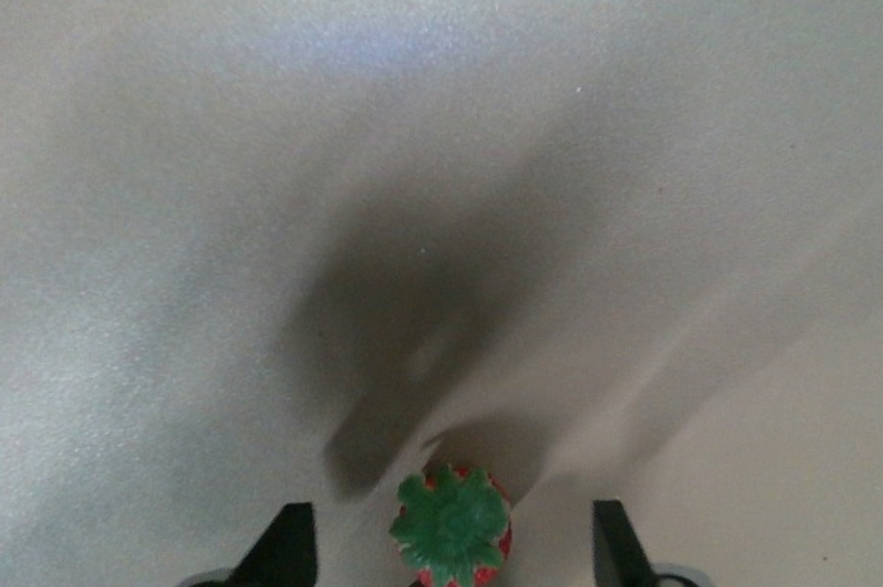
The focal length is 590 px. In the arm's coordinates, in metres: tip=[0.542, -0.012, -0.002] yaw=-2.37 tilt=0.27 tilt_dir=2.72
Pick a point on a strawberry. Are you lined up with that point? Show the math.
Strawberry: at (450, 531)
Where the gripper would land: (454, 520)
Error right in the image ~ -0.001 m
Error up in the image ~ 0.011 m
Image right, in the arm's axes = (cos(yaw), sin(yaw)) = (cos(-2.37), sin(-2.37)) = (-0.717, -0.697)
Image up, in the arm's axes = (-sin(yaw), cos(yaw)) = (0.697, -0.717)
Move = error right * image right + error up * image up = -0.001 * (-0.717, -0.697) + 0.011 * (0.697, -0.717) = (0.008, -0.007) m
Target = tip + move = (0.542, -0.012) + (0.008, -0.007) = (0.550, -0.019) m
Length of the move = sqrt(0.008**2 + (-0.007)**2) = 0.011 m
Lined up (within 0.02 m)? 0.011 < 0.02, so yes
